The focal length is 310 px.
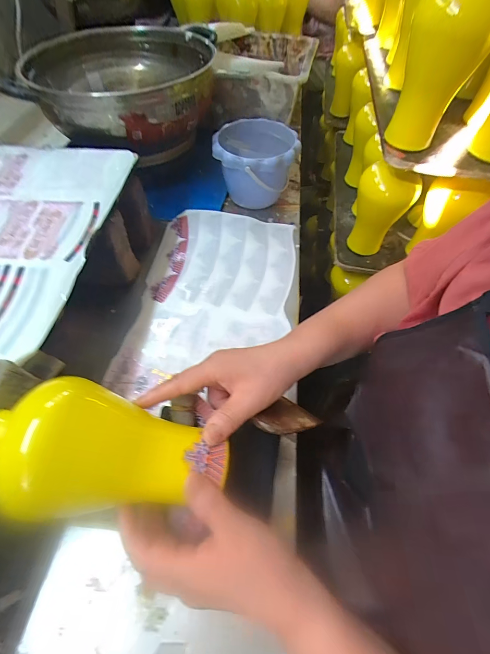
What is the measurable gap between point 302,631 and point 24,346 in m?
0.331

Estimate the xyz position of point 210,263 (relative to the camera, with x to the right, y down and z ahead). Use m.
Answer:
(-0.062, -0.114, 0.551)

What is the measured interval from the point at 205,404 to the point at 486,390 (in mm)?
232

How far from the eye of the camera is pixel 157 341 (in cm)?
45.4

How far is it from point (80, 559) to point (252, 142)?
2.380 feet

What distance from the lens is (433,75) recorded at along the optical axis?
1.303ft

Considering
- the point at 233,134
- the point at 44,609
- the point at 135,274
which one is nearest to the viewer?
the point at 44,609

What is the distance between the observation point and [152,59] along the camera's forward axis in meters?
0.692

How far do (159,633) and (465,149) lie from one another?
719mm

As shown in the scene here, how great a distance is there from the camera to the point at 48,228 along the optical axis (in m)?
0.391

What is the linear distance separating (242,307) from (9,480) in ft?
1.144

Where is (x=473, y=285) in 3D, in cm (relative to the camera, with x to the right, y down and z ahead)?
(16.9, -3.1, 22.8)

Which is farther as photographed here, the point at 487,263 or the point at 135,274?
the point at 135,274

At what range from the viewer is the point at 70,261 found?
14.14 inches

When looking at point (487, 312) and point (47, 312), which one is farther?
point (47, 312)

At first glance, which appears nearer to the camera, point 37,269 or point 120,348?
point 37,269

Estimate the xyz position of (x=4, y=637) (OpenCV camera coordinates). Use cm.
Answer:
(-22.1, 28.6, 28.4)

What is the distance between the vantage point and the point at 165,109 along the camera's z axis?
50.3 cm

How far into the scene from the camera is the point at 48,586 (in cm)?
30.3

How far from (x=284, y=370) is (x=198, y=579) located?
0.169 m

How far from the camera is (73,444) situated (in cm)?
23.2

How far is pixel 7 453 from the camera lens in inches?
8.77

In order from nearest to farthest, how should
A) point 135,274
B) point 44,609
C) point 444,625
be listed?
point 444,625, point 44,609, point 135,274
